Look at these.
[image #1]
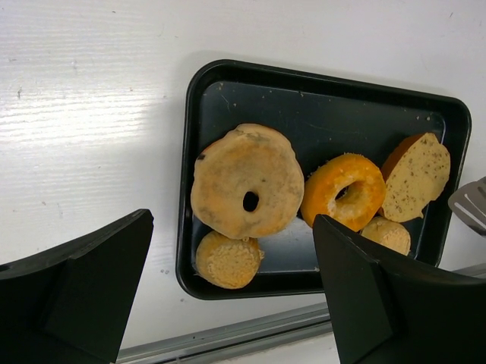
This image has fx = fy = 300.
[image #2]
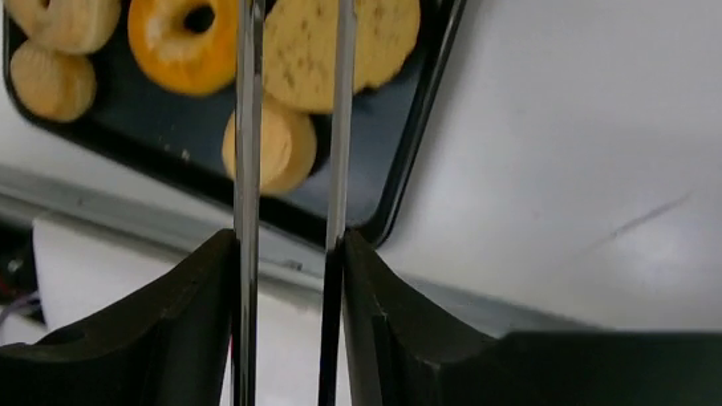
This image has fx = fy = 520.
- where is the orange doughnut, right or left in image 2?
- left
